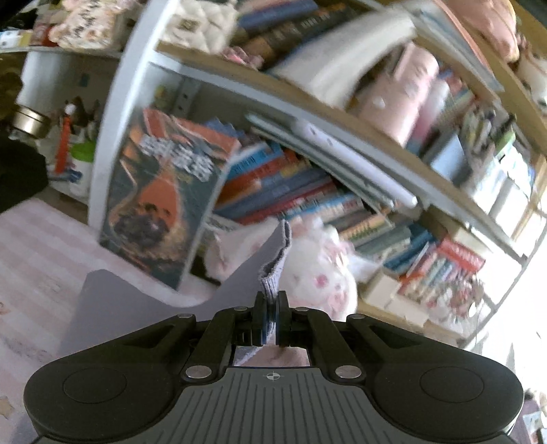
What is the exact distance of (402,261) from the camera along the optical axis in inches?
19.26

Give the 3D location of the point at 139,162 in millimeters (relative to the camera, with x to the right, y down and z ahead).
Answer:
(-190, -105, 316)

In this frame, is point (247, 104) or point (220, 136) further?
point (247, 104)

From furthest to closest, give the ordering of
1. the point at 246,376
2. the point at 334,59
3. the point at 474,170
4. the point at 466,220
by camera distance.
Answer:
1. the point at 466,220
2. the point at 474,170
3. the point at 334,59
4. the point at 246,376

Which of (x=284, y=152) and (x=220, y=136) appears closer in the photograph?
(x=220, y=136)

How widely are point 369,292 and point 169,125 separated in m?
0.46

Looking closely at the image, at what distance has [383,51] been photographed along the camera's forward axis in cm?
25.1

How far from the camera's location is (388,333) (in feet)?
0.26

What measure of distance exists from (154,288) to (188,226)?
0.345 ft

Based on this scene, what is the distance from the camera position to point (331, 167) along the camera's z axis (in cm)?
37.2

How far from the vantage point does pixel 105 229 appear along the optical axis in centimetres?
33.7

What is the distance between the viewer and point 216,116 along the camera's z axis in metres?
0.53

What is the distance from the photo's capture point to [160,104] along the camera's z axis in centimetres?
44.6

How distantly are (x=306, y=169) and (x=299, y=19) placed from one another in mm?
265

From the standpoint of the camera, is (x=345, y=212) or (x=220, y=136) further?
(x=345, y=212)

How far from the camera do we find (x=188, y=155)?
1.017 ft

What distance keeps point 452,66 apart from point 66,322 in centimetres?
69.4

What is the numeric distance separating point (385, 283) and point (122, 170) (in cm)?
49.8

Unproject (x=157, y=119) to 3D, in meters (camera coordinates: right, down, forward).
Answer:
(-0.164, -0.163, 0.305)

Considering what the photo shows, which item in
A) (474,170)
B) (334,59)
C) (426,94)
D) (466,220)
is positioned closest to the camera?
(334,59)

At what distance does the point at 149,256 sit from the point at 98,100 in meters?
0.51

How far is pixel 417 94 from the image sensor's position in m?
0.28

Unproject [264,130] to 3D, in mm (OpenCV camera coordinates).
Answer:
(-16, -158, 363)
